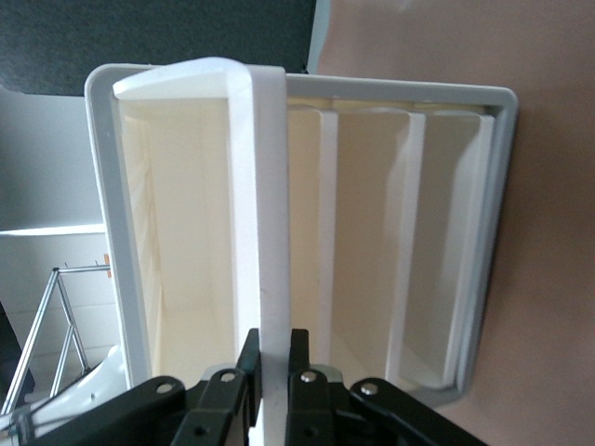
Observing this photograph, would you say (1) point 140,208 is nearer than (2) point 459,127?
Yes

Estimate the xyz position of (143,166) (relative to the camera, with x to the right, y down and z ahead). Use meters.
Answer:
(-0.110, -0.042, 0.252)

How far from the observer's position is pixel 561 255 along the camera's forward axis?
9.88 inches

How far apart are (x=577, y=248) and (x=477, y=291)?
0.283 ft

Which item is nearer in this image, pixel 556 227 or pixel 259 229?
pixel 259 229

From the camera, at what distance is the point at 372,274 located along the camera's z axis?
1.054 ft

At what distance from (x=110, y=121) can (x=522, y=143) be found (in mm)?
285

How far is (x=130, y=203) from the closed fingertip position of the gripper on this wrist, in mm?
120

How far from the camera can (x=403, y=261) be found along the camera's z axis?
0.282 meters

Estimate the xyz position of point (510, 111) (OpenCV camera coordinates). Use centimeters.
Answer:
(15.9, -8.7, 27.0)

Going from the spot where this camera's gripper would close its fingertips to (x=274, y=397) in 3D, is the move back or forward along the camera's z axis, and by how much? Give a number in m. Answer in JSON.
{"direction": "back", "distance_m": 0.023}

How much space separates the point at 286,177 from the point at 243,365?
0.070 m

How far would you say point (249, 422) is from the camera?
0.124 meters

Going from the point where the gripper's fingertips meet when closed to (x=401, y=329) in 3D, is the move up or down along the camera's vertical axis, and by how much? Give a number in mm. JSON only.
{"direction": "down", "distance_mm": 23}

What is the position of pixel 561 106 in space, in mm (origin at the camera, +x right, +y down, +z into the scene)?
(180, -83, 246)

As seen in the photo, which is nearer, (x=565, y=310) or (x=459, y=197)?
(x=565, y=310)

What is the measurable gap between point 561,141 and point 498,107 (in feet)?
0.162

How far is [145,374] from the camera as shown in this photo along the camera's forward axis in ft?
0.757

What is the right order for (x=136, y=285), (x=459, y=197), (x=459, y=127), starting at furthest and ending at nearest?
(x=459, y=197) > (x=459, y=127) > (x=136, y=285)

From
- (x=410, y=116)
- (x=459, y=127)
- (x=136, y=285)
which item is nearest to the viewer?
(x=136, y=285)

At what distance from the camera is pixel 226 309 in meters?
0.326

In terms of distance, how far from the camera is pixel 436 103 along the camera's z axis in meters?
0.252

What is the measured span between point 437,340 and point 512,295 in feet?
0.275

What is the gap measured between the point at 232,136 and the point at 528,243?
9.70 inches

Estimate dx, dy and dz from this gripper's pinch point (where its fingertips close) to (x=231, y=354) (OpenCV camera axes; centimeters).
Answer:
(-5.3, 5.3, 16.1)

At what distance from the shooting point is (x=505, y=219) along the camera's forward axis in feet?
0.966

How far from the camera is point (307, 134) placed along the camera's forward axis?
241mm
